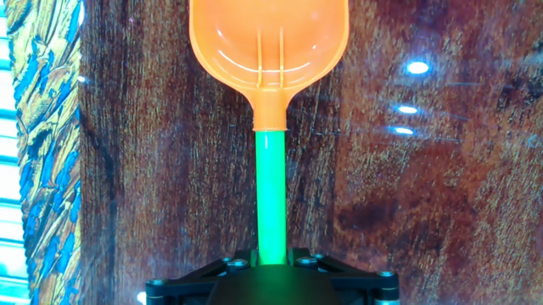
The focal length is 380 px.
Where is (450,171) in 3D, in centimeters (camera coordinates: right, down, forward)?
(14.7, 1.1, 32.2)

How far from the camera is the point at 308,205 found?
1.096 ft

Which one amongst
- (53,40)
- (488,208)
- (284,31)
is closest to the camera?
(284,31)

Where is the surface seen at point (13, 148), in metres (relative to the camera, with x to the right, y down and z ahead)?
(-0.218, -0.008, 0.319)

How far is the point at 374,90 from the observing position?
0.304 m

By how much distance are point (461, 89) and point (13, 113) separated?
0.360 metres

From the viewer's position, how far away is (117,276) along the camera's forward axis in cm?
35.8

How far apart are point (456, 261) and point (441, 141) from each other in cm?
11.6

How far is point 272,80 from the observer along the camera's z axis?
0.571 feet

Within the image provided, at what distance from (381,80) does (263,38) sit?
0.157 metres

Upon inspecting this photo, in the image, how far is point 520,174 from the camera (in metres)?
0.323

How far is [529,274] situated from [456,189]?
0.382ft

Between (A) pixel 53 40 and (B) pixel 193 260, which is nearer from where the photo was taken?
(A) pixel 53 40

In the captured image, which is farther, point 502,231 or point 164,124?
point 502,231

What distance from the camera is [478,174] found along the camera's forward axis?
32.3 centimetres

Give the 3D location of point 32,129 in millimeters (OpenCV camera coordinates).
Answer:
(-198, -24, 314)

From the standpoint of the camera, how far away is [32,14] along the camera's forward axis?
289mm

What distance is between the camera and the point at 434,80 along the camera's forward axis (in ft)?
0.989

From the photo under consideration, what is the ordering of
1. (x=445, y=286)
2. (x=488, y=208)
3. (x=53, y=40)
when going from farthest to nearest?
(x=445, y=286) → (x=488, y=208) → (x=53, y=40)

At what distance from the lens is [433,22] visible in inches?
11.36

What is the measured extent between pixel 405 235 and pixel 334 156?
9.9cm

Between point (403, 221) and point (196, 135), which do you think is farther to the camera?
point (403, 221)

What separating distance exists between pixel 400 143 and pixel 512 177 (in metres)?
0.101
